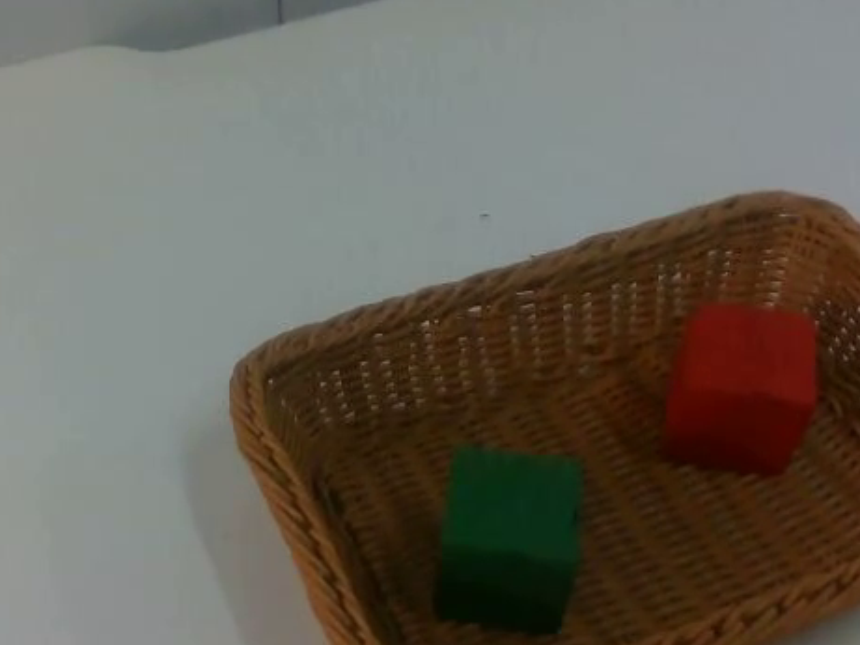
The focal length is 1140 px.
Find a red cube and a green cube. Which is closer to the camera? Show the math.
Red cube: at (743, 396), depth ≈ 45.2 cm
Green cube: at (510, 532), depth ≈ 40.9 cm
Comparison: 40.9 < 45.2
Closer: green cube
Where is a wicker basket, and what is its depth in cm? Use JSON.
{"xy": [540, 355], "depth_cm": 51.5}
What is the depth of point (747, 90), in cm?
69.5
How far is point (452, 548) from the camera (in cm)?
40.9
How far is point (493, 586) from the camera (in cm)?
42.0
